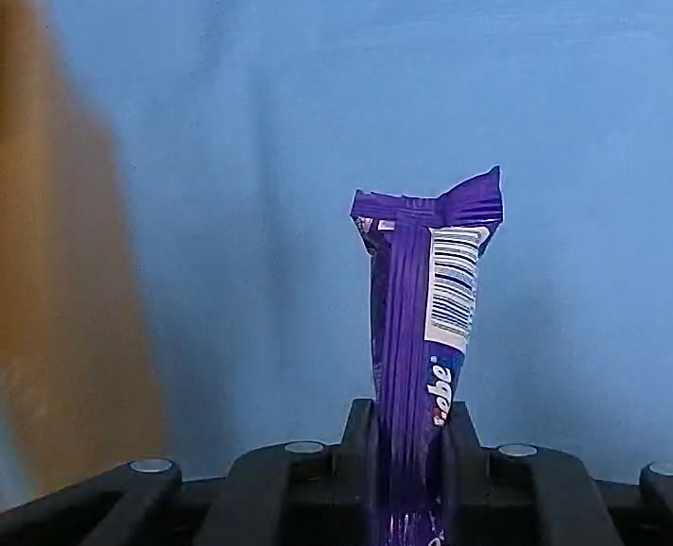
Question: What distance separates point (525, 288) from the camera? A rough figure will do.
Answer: 30 cm

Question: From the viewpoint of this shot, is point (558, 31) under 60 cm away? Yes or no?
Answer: Yes

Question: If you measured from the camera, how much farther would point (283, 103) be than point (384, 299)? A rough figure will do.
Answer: 18 cm

